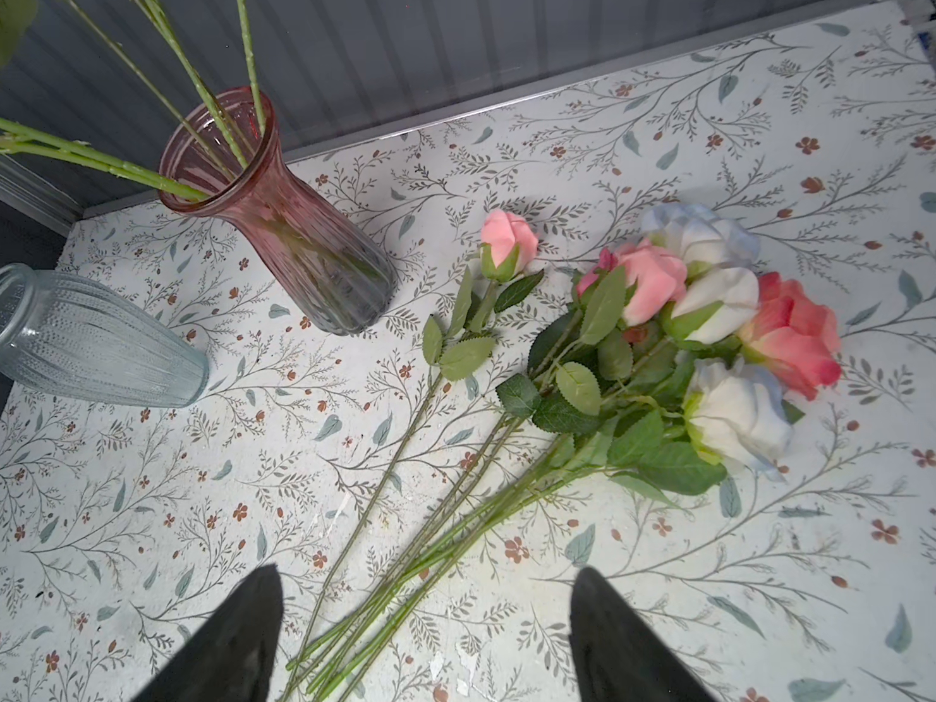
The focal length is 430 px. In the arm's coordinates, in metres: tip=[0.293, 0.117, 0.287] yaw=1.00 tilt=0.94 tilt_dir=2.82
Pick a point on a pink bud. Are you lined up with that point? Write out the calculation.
Pink bud: at (509, 239)
Going straight down, the gripper lands at: (536, 566)
Gap right in the picture ≈ 0.010 m (measured in the arm's xy plane; from this camera angle, the point appears left of the landing spot)
Gap up in the picture ≈ 0.256 m
Picture right, in the arm's axes = (cos(yaw), sin(yaw)) = (cos(1.00), sin(1.00)) = (0.540, 0.841)
Picture up, in the arm's axes = (-sin(yaw), cos(yaw)) = (-0.841, 0.540)
Move = gap right × picture right + gap up × picture up = 0.010 × (0.540, 0.841) + 0.256 × (-0.841, 0.540) = (-0.210, 0.147) m
Goal = tip + move = (0.293, 0.117) + (-0.210, 0.147) = (0.083, 0.264) m
Distance to move = √((-0.210)² + 0.147²) = 0.256 m
Lined up (within 0.02 m)? 0.256 ≥ 0.02, so no
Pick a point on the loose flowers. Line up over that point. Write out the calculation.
Loose flowers: at (581, 385)
Going straight down, the gripper lands at: (536, 566)
Gap right in the picture ≈ 0.052 m
Gap up in the picture ≈ 0.117 m
Picture right, in the arm's axes = (cos(yaw), sin(yaw)) = (cos(1.00), sin(1.00)) = (0.540, 0.841)
Picture up, in the arm's axes = (-sin(yaw), cos(yaw)) = (-0.841, 0.540)
Move = gap right × picture right + gap up × picture up = 0.052 × (0.540, 0.841) + 0.117 × (-0.841, 0.540) = (-0.070, 0.107) m
Goal = tip + move = (0.293, 0.117) + (-0.070, 0.107) = (0.223, 0.224) m
Distance to move = √((-0.070)² + 0.107²) = 0.128 m
Already lined up (within 0.02 m)? 0.128 ≥ 0.02, so no
